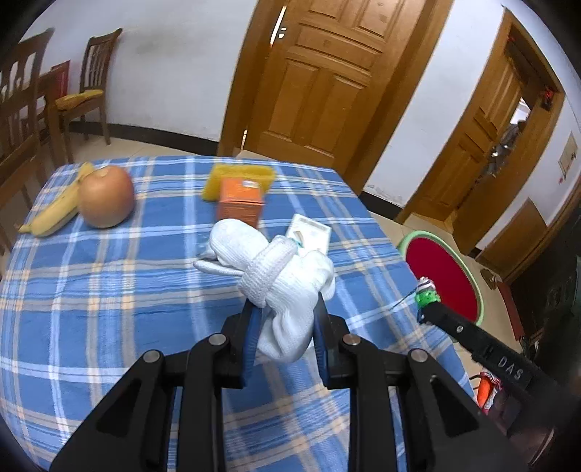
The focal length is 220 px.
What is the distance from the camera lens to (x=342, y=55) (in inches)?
39.11

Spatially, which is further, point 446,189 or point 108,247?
point 446,189

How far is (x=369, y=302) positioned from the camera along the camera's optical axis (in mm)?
239

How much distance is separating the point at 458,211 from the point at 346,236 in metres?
2.394

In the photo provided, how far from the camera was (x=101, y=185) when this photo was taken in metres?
0.159

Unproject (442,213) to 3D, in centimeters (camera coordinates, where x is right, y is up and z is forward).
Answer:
(153.8, 27.1, 184.1)

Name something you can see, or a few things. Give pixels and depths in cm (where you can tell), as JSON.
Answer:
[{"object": "orange box", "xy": [242, 200], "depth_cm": 21.7}, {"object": "yellow sponge", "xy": [238, 170], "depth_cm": 24.6}, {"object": "apple", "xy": [106, 197], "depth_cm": 16.3}, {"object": "banana", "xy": [55, 211]}]

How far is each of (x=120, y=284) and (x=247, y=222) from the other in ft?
0.485

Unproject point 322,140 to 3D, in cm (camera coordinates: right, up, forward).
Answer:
(23.9, 69.3, 142.9)

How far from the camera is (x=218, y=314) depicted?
0.181 m

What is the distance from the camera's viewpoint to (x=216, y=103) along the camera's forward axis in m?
1.114

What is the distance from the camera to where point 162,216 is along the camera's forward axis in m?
0.231

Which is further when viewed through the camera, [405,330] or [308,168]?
[308,168]

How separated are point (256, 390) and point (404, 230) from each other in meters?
1.629

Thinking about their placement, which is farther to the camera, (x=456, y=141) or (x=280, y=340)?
(x=456, y=141)

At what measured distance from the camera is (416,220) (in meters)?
1.702

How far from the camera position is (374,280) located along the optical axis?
0.873ft

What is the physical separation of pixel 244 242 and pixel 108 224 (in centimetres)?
18.7
